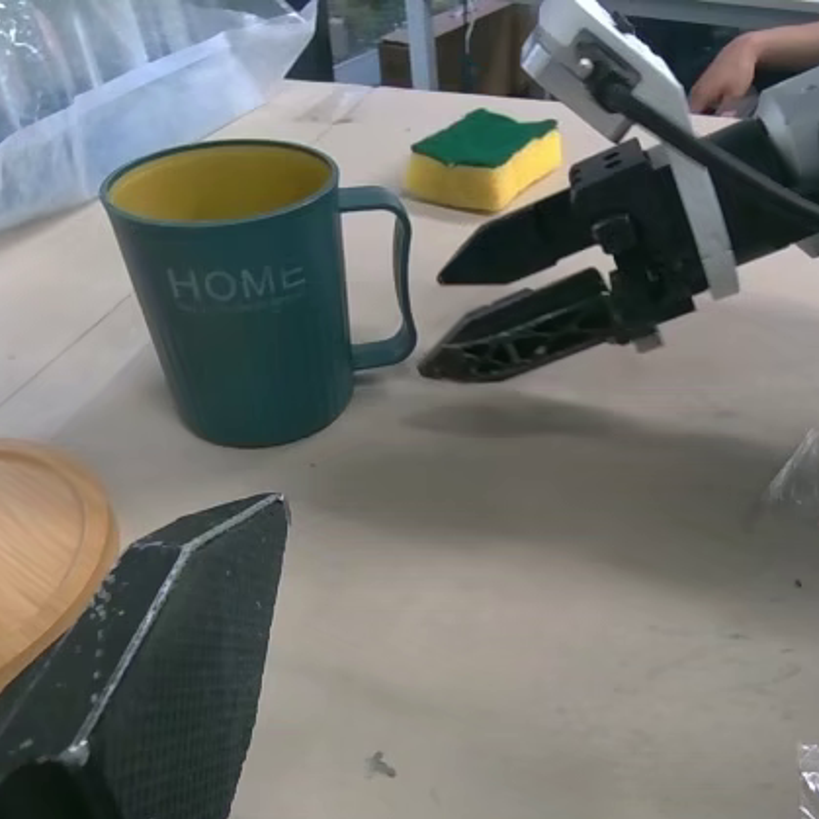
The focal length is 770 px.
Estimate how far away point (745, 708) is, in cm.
21.1
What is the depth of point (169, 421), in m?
0.306
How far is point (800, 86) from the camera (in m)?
0.235
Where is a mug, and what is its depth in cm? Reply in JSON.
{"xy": [253, 292], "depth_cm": 25.6}
